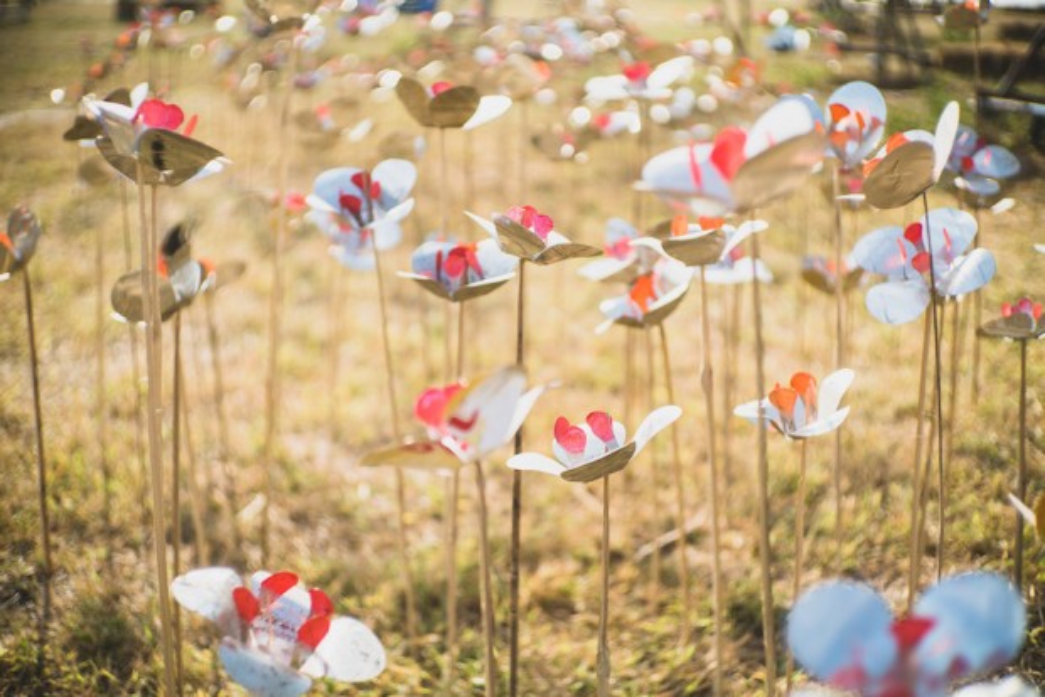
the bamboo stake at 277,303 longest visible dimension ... 637 mm
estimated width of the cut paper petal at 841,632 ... 57 mm
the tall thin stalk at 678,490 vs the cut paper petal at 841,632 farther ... the tall thin stalk
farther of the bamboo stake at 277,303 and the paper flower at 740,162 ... the bamboo stake
